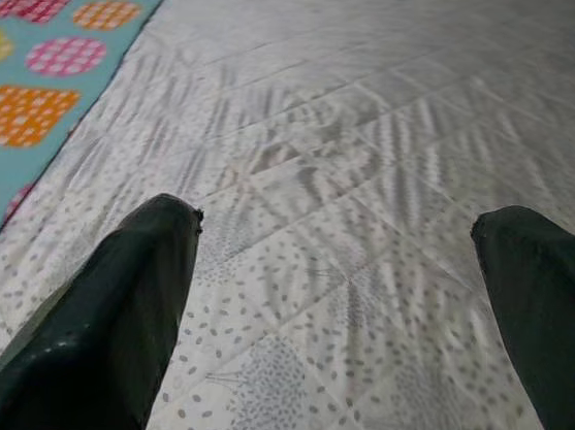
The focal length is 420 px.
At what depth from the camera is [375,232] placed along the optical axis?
496 millimetres

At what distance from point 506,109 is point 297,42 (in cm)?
39.4

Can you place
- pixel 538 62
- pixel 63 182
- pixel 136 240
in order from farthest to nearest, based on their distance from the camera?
pixel 538 62
pixel 63 182
pixel 136 240

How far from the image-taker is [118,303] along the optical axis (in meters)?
0.062

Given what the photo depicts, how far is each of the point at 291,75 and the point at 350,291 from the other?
423 mm

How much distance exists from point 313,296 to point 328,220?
0.349 ft

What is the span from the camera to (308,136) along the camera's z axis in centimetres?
61.0

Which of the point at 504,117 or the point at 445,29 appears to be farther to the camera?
the point at 445,29

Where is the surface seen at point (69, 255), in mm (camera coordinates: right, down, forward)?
(-235, 43, 465)

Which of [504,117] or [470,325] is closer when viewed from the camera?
[470,325]

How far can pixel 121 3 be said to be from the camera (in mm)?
858

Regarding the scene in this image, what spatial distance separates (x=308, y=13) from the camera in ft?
2.870

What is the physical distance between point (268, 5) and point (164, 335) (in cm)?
93.9

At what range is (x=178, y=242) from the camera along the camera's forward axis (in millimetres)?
86

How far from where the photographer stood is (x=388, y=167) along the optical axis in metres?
0.573

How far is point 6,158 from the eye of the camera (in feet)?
1.829

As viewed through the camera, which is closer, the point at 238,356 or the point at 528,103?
the point at 238,356

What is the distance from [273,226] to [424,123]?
31.5 centimetres

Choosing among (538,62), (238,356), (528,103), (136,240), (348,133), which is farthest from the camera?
(538,62)

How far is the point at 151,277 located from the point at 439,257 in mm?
451

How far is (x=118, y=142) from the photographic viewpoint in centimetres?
58.7

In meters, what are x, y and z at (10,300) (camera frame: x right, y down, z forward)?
(-0.272, 0.084, 0.429)

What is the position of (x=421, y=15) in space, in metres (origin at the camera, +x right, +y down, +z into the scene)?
(0.297, -0.440, 0.903)
